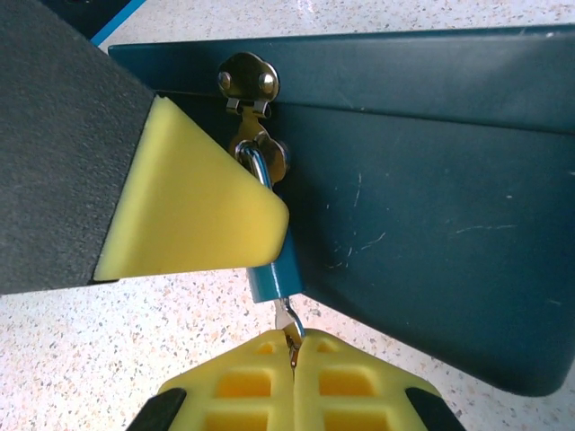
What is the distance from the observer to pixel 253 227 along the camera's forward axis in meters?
0.077

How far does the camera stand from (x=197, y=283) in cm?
23.9

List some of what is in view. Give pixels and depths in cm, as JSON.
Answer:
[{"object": "key", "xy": [287, 321], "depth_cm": 8.8}, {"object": "padlock", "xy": [274, 274], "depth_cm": 8.4}]

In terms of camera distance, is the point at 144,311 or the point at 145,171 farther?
the point at 144,311

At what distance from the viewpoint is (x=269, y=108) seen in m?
0.092

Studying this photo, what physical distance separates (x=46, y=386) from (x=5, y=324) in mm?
92

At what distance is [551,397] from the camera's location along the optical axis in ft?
0.459

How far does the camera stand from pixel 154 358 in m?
0.223

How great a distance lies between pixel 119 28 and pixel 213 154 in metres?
0.594

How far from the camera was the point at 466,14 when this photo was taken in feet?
0.846

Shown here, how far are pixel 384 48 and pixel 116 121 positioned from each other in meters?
0.051

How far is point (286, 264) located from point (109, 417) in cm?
20.5

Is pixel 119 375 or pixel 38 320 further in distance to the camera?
pixel 38 320

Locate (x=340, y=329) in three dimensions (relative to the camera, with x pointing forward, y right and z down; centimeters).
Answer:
(18.6, 2.7, 5.9)

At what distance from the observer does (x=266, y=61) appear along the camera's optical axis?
0.281 ft

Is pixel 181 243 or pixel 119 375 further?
pixel 119 375

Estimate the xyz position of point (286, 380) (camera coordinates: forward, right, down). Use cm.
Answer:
(6.7, -0.1, 3.1)

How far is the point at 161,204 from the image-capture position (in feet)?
0.207
